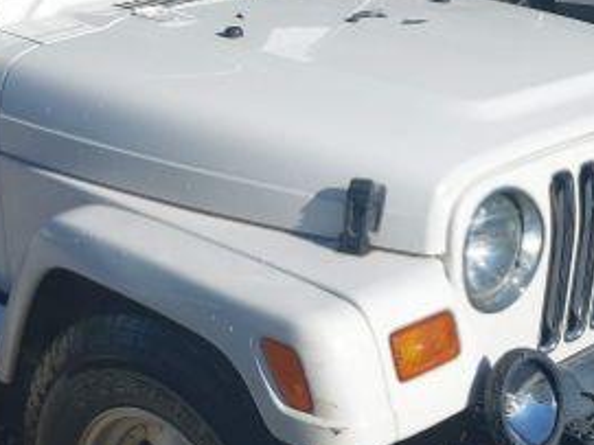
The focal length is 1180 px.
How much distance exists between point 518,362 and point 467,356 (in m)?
0.10

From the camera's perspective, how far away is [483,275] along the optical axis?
8.02 feet

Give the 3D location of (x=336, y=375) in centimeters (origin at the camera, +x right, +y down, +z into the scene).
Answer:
(7, 27, 213)

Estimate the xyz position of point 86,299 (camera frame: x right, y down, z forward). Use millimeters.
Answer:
(-502, 183, 2811)

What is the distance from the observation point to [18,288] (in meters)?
2.78

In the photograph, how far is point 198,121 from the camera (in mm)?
2678

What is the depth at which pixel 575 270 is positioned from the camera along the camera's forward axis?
2.61 metres

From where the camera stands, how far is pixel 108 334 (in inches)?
100

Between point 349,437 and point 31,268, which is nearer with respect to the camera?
point 349,437

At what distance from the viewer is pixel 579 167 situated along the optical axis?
8.49ft

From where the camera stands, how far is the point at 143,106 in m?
2.76

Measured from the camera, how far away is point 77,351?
263 cm

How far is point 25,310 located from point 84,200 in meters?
0.30

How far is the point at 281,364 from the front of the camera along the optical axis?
2181 mm

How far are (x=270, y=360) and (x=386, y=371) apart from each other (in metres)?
0.22

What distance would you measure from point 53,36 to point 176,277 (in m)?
1.06

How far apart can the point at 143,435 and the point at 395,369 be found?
77 cm

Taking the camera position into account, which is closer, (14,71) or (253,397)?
(253,397)

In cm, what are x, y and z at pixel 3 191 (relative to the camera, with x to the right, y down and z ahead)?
(-77, -8, 308)

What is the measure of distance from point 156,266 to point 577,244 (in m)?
0.92

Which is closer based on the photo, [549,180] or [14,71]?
[549,180]
